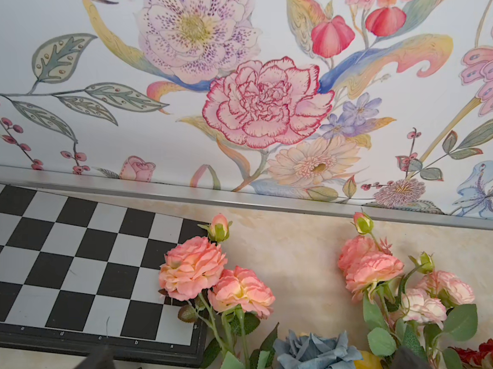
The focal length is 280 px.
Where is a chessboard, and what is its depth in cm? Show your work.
Pixel: (20, 267)
Edge pixels: (25, 349), (43, 191)
Span in the image = √((43 − 25)² + (349 − 191)²) = 159 px
True span ≈ 16.8 cm
Distance from the camera = focal length × true span ÷ span in the image = 280 × 16.8 ÷ 159 = 29.6 cm
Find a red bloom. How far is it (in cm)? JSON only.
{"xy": [492, 364], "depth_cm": 34.7}
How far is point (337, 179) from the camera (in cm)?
47.0
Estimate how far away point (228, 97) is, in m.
0.342
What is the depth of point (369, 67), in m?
0.319
